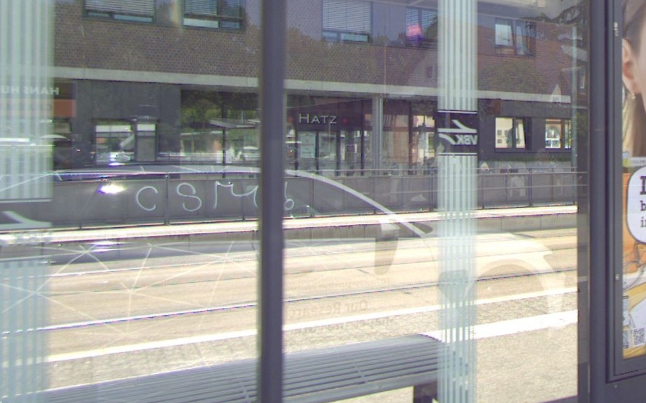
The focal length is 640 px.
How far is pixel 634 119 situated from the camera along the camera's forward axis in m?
2.61

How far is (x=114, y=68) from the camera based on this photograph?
2158cm

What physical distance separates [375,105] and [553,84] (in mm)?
8608

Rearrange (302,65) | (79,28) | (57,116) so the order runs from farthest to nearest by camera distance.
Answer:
(57,116)
(302,65)
(79,28)

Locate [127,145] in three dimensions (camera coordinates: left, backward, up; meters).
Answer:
(6.19, -22.25, 1.82)

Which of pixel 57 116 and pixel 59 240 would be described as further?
pixel 57 116

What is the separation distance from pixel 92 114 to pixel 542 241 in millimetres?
15938

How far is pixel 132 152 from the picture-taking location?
22.4 m

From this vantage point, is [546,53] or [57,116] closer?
[546,53]

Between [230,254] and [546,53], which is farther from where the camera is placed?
[546,53]

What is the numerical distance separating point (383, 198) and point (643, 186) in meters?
11.7

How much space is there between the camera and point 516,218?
12905mm

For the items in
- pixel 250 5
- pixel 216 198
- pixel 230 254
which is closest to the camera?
pixel 250 5

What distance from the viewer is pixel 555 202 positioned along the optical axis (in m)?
14.3

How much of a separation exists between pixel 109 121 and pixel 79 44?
2435 millimetres

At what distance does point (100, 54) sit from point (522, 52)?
1625 cm

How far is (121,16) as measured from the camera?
71.9 feet

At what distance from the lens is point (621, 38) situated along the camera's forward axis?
257 centimetres

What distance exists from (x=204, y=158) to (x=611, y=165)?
23.0 m

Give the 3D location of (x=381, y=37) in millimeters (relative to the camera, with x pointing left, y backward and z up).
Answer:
(-2251, -24355, 6110)

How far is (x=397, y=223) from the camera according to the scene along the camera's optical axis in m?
12.0

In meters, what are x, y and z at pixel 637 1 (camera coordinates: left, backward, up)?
(-1.38, -2.57, 0.84)

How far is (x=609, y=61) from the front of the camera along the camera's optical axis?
2.49 meters
